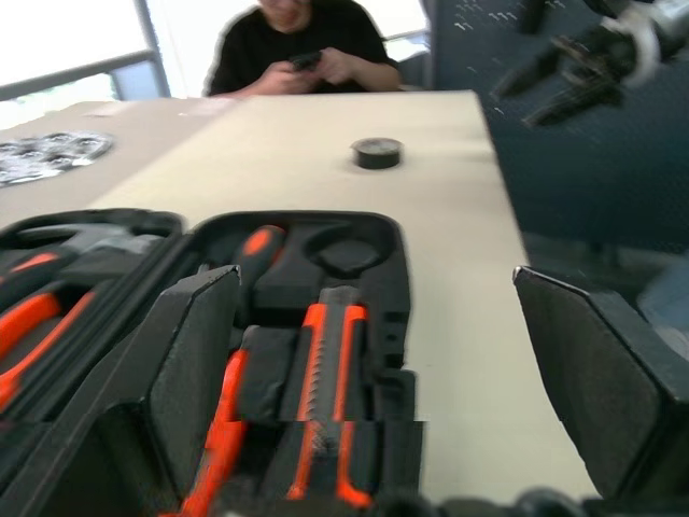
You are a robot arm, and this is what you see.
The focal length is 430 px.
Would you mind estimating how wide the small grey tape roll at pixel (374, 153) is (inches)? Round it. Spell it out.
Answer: Two inches
